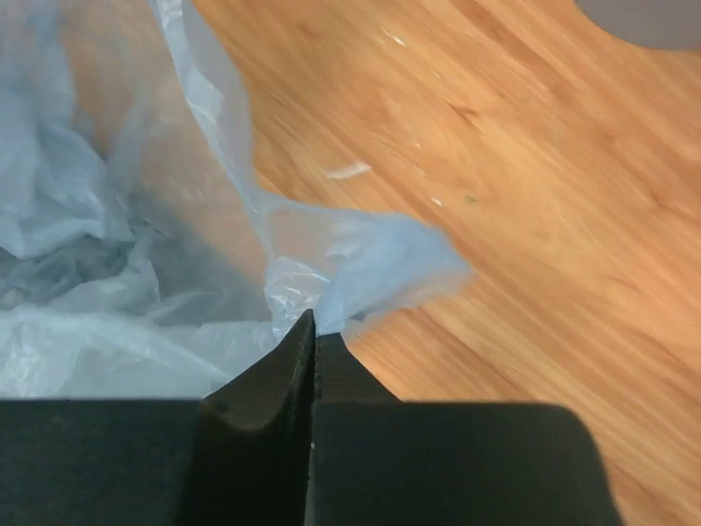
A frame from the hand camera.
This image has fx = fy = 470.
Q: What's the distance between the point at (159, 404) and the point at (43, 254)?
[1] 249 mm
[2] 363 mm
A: 2
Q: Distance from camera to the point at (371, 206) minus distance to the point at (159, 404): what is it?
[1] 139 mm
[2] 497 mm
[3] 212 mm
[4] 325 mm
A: 4
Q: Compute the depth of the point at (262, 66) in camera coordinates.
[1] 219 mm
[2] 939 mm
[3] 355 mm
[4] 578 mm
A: 3
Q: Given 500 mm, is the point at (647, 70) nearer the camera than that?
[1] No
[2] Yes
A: 2
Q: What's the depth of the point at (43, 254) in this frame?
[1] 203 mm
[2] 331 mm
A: 2
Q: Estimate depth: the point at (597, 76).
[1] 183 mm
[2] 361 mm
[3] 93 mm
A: 2
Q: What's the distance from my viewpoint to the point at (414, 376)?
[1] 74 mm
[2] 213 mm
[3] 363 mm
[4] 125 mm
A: 3
